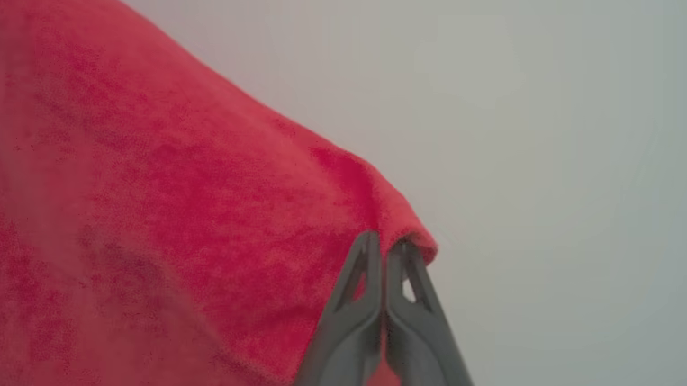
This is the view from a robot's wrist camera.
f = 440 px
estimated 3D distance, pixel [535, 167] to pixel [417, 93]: 6.7 centimetres.
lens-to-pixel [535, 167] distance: 19.9 centimetres.
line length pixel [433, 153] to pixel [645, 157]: 10.3 centimetres.
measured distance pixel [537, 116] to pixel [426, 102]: 5.2 centimetres.
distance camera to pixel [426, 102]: 18.5 centimetres.
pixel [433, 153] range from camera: 19.2 centimetres.
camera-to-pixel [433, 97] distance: 18.5 centimetres.
